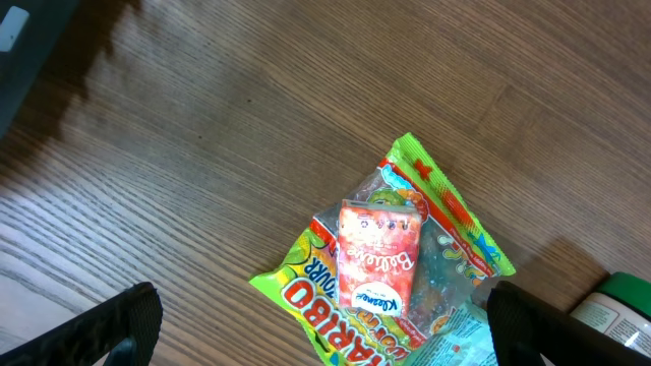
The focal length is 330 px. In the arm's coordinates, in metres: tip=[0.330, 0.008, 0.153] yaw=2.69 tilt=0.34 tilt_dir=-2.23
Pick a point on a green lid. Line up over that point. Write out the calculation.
Green lid: pixel (625, 288)
Going straight down, the gripper lands at: (310, 199)
Error right in the picture ≈ 0.247 m
Error up in the picture ≈ -0.068 m
Picture right, in the arm's axes = (cos(yaw), sin(yaw)) = (cos(2.69), sin(2.69)) = (-0.900, 0.436)
Picture up, in the arm's axes = (-sin(yaw), cos(yaw)) = (-0.436, -0.900)
Move = error right * picture right + error up * picture up = 0.247 * (-0.900, 0.436) + (-0.068) * (-0.436, -0.900) = (-0.193, 0.169) m
Goal = tip + move = (0.330, 0.008) + (-0.193, 0.169) = (0.137, 0.177) m
Length of the move = sqrt((-0.193)^2 + 0.169^2) = 0.257 m
Lined up before the move (within 0.02 m)? 0.257 >= 0.02, so no
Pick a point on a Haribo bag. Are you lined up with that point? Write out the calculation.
Haribo bag: pixel (358, 337)
Going straight down, the gripper lands at: (310, 199)
Error right in the picture ≈ 0.036 m
Error up in the picture ≈ -0.105 m
Picture right, in the arm's axes = (cos(yaw), sin(yaw)) = (cos(2.69), sin(2.69)) = (-0.900, 0.436)
Picture up, in the arm's axes = (-sin(yaw), cos(yaw)) = (-0.436, -0.900)
Move = error right * picture right + error up * picture up = 0.036 * (-0.900, 0.436) + (-0.105) * (-0.436, -0.900) = (0.013, 0.110) m
Goal = tip + move = (0.330, 0.008) + (0.013, 0.110) = (0.343, 0.118) m
Length of the move = sqrt(0.013^2 + 0.110^2) = 0.111 m
Lined up (within 0.02 m)? 0.111 >= 0.02, so no
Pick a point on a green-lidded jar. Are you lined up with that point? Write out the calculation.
Green-lidded jar: pixel (613, 310)
Going straight down, the gripper lands at: (310, 199)
Error right in the picture ≈ 0.232 m
Error up in the picture ≈ -0.082 m
Picture right, in the arm's axes = (cos(yaw), sin(yaw)) = (cos(2.69), sin(2.69)) = (-0.900, 0.436)
Picture up, in the arm's axes = (-sin(yaw), cos(yaw)) = (-0.436, -0.900)
Move = error right * picture right + error up * picture up = 0.232 * (-0.900, 0.436) + (-0.082) * (-0.436, -0.900) = (-0.173, 0.175) m
Goal = tip + move = (0.330, 0.008) + (-0.173, 0.175) = (0.157, 0.183) m
Length of the move = sqrt((-0.173)^2 + 0.175^2) = 0.246 m
Lined up (within 0.02 m)? 0.246 >= 0.02, so no
